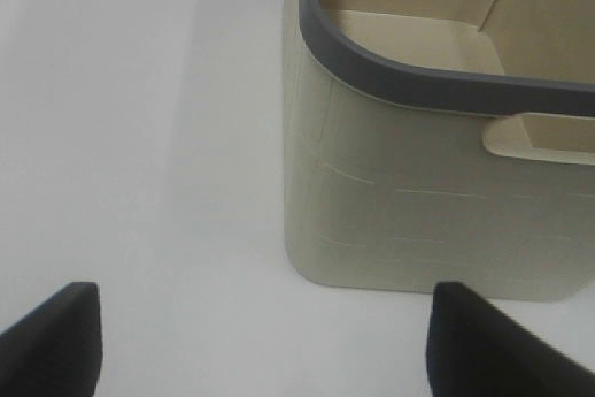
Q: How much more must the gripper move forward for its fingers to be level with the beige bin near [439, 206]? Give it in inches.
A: Roughly 7.0 inches.
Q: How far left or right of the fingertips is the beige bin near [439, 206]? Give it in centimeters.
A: Probably 9.6 centimeters to the right.
